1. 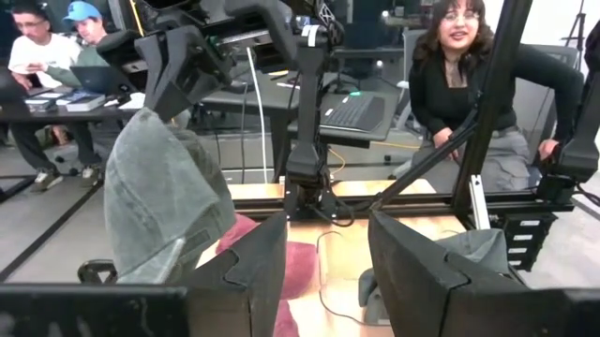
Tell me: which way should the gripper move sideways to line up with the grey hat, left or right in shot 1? left
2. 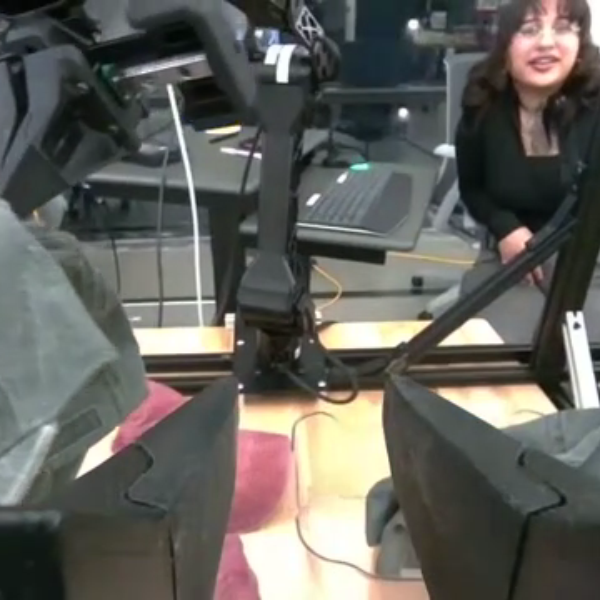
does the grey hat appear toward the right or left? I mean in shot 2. left
